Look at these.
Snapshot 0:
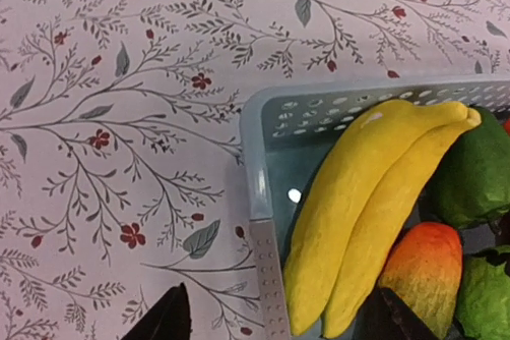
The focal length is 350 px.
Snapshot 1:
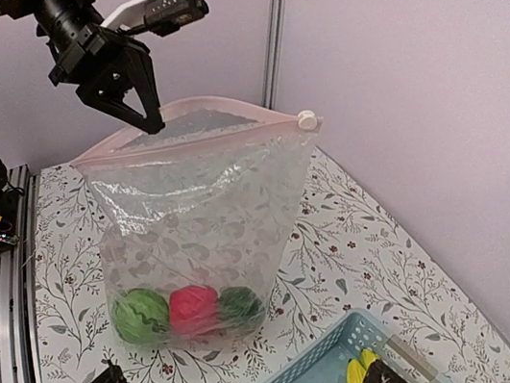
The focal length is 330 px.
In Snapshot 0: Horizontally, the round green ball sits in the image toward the right.
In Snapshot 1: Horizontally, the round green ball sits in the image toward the left.
